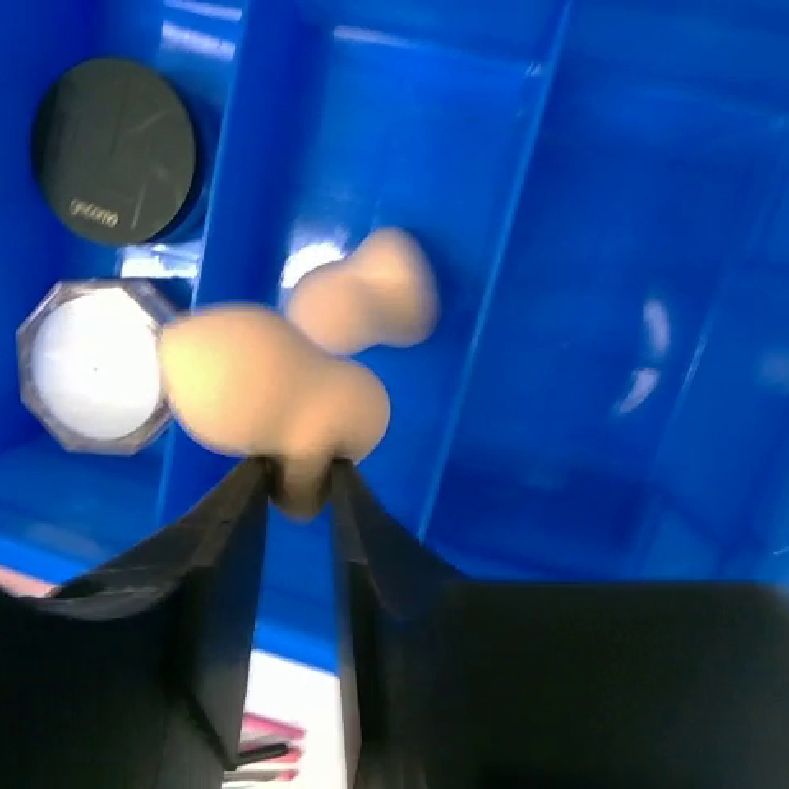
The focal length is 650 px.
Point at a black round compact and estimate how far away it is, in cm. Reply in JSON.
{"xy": [115, 147], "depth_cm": 21.8}
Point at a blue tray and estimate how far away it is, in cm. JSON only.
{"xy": [609, 171], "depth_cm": 21.8}
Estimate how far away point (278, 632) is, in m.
0.19
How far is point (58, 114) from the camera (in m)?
0.22
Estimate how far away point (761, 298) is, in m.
0.19
